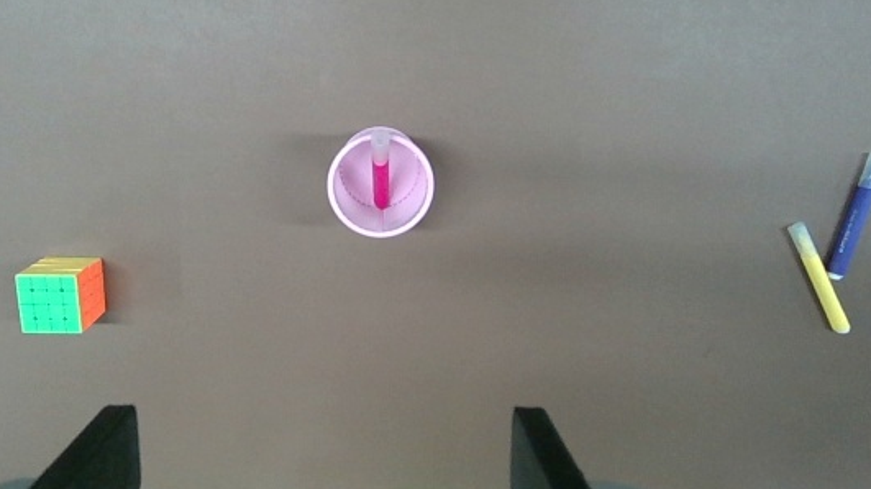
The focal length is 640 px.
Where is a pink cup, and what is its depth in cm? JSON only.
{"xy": [402, 217], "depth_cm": 57.3}
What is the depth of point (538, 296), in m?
0.663
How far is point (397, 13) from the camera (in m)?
0.604
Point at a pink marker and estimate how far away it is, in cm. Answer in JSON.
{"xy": [381, 138], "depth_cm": 53.7}
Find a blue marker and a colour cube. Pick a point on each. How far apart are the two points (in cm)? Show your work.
Blue marker: at (843, 250), depth ~ 63.8 cm
Colour cube: at (59, 289), depth ~ 60.6 cm
Difference in the image plane ~ 77.8 cm
Depth difference = 63.8 - 60.6 = 3.2 cm
Total distance = sqrt(difference in the image plane**2 + depth difference**2) = sqrt(77.8**2 + 3.2**2) = 77.9 cm
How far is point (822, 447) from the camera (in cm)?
69.7
